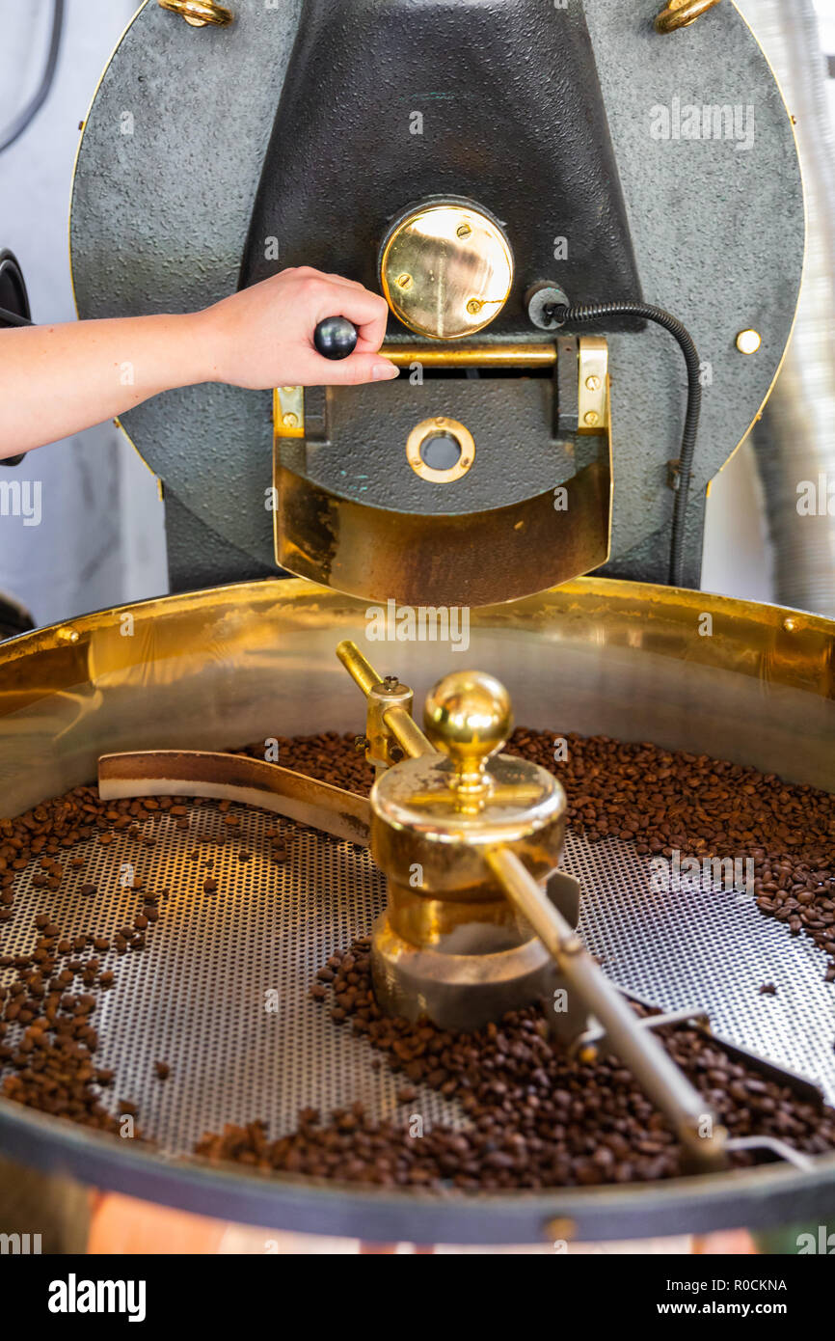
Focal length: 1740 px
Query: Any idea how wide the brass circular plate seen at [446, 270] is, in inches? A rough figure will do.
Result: Looks like 4 inches.
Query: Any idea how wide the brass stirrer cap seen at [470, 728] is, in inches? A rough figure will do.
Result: Looks like 2 inches.
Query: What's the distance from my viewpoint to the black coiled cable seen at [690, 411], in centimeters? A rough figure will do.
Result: About 125 centimeters.
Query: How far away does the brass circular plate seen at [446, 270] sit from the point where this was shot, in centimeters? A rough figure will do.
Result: It's roughly 115 centimeters from the lens.
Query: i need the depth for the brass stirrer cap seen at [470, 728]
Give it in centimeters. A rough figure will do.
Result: The depth is 90 centimeters.
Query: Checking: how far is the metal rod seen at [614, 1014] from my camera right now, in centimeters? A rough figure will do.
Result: Approximately 78 centimeters.
